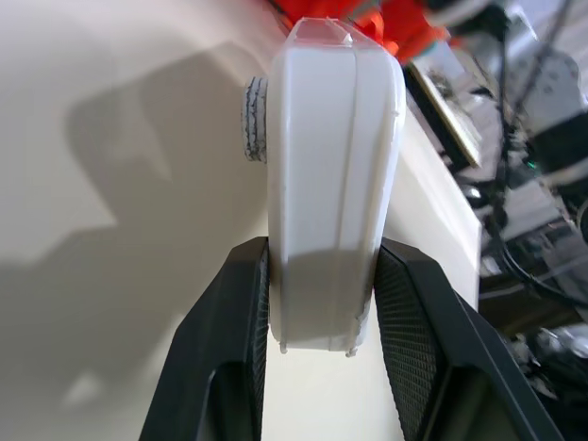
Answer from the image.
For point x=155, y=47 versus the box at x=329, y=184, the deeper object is point x=155, y=47.
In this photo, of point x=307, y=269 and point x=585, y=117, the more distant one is point x=585, y=117.
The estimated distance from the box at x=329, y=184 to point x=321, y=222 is 9 millimeters.
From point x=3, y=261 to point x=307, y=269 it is 76 millimeters.
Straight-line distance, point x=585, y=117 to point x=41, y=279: 362 millimeters.
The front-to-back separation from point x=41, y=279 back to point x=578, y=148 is 196 millimeters.
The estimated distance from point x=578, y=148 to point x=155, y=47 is 314 millimeters.
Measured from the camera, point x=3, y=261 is 91 millimeters away.
